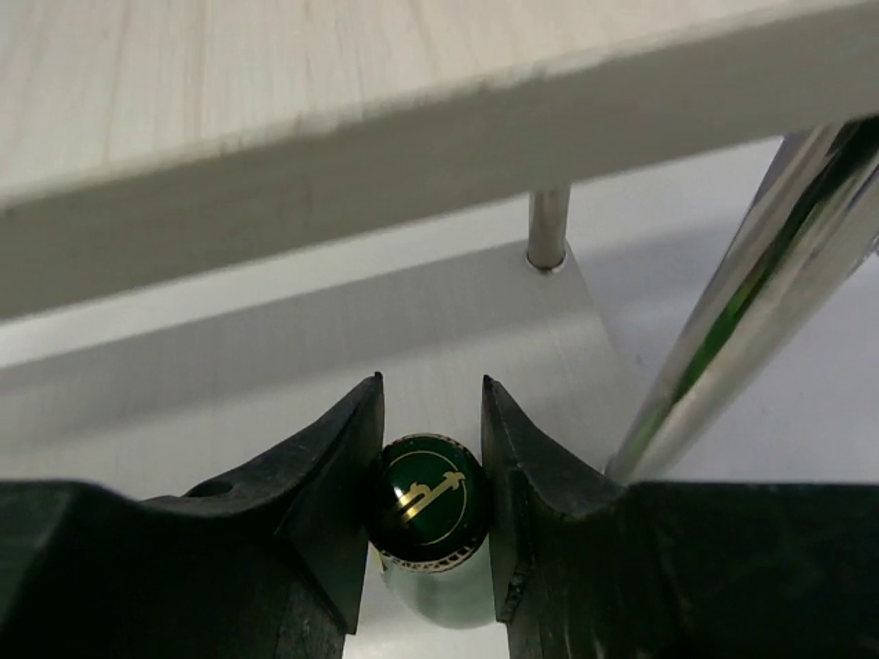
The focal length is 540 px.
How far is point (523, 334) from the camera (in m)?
0.35
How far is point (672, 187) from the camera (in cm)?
48.0
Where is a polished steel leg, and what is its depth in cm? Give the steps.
Location: (547, 227)
Edges: (529, 227), (565, 229)
Apparent span = √((565 - 529)² + (229 - 227)²) = 36 px
Real span ≈ 2.2 cm
Depth = focal length · real span / apparent span = 540 · 2.2 / 36 = 33.0 cm
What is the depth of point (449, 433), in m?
0.10
